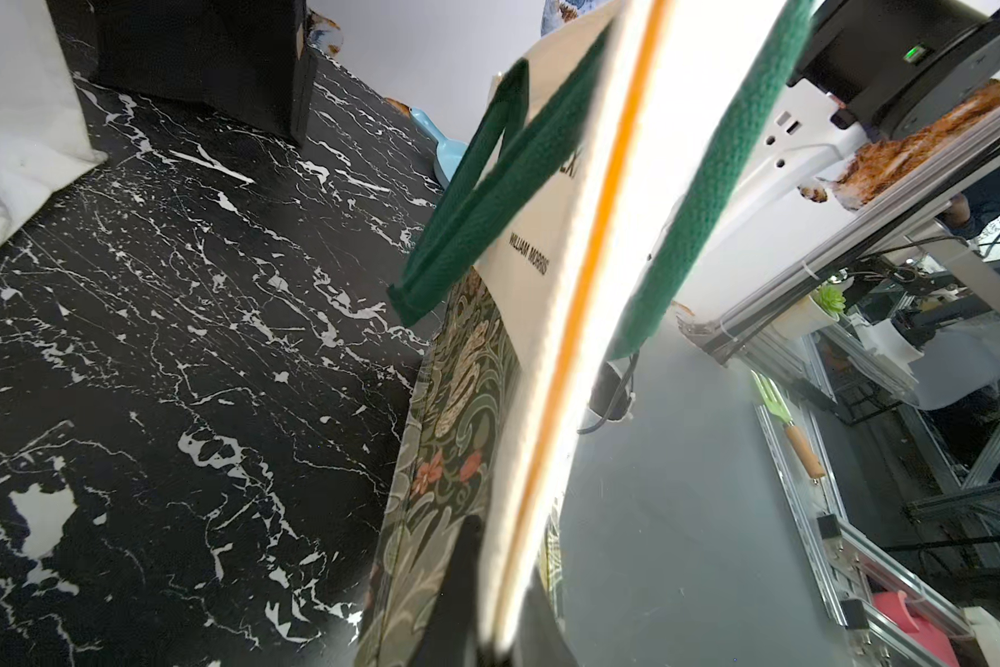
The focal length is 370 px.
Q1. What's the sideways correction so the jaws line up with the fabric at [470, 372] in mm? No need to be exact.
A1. 12 mm left

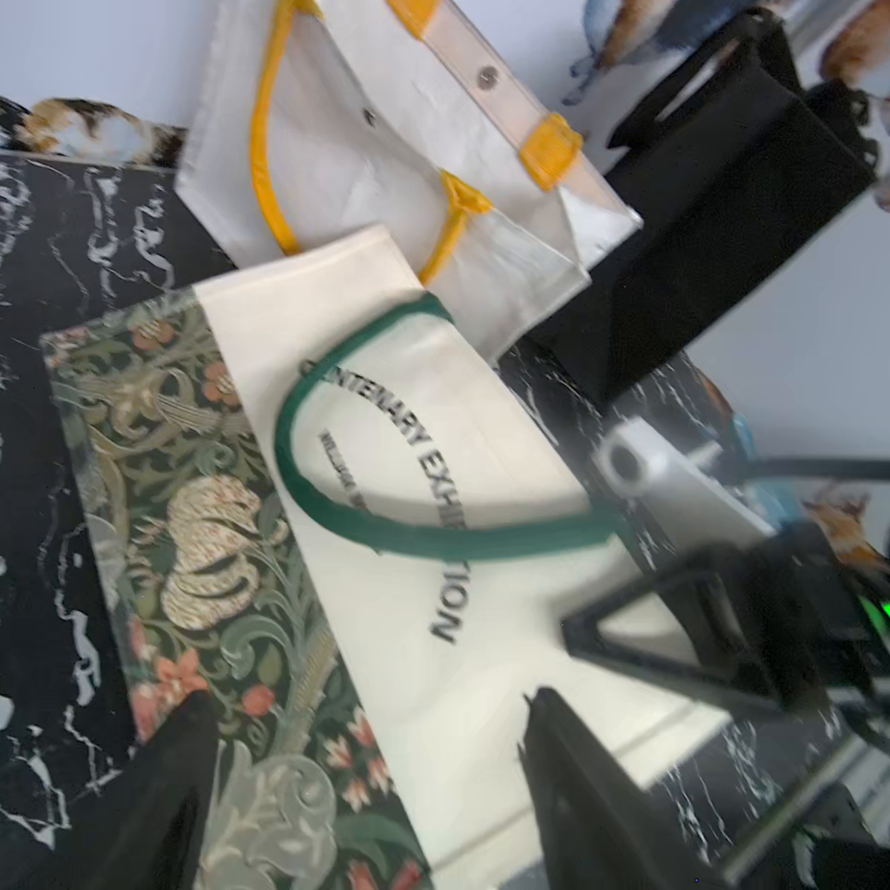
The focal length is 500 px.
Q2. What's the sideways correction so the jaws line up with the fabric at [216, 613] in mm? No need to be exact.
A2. 74 mm left

